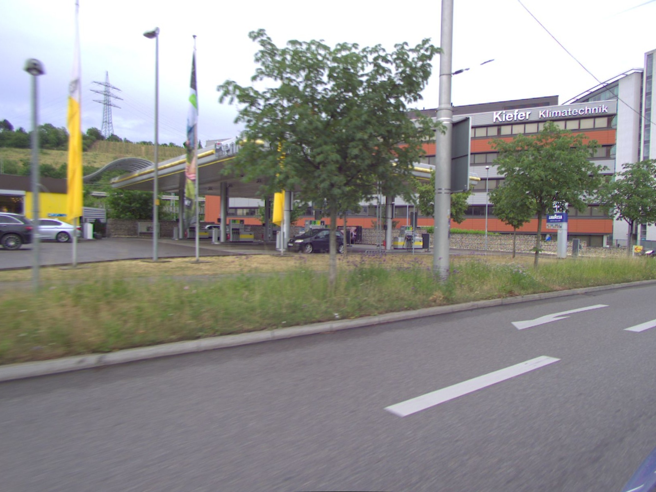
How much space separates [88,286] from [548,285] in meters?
12.2

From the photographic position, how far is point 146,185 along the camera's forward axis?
37958 millimetres

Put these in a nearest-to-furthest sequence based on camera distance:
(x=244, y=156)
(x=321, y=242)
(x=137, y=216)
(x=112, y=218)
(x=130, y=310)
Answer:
(x=130, y=310) < (x=244, y=156) < (x=321, y=242) < (x=112, y=218) < (x=137, y=216)

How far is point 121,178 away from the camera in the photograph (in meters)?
36.4

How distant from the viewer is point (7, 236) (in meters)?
18.9

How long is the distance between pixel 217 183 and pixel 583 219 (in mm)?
50120

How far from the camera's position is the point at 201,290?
8148 mm

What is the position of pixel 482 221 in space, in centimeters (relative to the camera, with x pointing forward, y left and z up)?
(6195, -2391, 371)

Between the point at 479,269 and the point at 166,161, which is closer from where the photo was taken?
the point at 479,269

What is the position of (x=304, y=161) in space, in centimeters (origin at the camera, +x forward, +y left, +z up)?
(832, 47, 167)

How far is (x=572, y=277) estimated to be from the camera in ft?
47.7

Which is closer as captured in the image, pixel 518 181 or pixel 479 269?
pixel 479 269

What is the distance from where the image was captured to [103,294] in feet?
21.7

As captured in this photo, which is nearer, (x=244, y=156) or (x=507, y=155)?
(x=244, y=156)

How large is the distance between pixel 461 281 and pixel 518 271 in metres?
2.35

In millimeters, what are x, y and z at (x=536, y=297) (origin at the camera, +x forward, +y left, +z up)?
(11424, -5968, -1403)

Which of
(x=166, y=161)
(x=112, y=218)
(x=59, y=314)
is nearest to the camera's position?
(x=59, y=314)

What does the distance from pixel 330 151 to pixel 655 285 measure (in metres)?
15.3

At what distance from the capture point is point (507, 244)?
138ft

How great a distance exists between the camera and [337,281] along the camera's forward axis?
9921mm

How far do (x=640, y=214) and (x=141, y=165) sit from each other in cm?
3565

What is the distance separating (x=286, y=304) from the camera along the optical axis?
7.67 metres

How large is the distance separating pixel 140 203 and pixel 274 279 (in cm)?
4174
